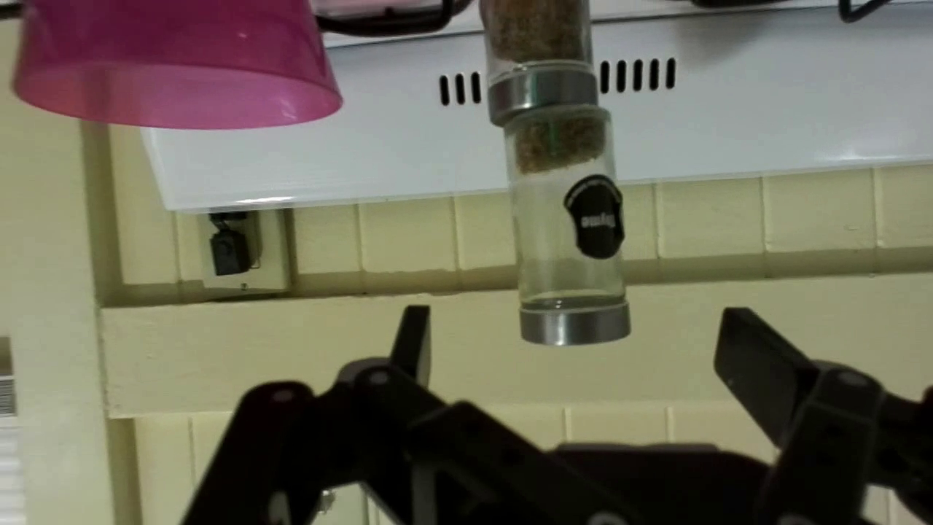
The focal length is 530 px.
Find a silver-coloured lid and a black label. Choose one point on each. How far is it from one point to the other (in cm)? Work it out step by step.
Silver-coloured lid: at (552, 327), depth ~ 21.2 cm
Black label: at (594, 195), depth ~ 21.0 cm
Difference across the image ~ 5.4 cm
Depth difference = 21.2 - 21.0 = 0.2 cm
Total distance = sqrt(difference across the image**2 + depth difference**2) = sqrt(5.4**2 + 0.2**2) = 5.4 cm
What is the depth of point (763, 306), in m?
0.41
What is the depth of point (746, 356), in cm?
14.2
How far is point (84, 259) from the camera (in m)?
0.47
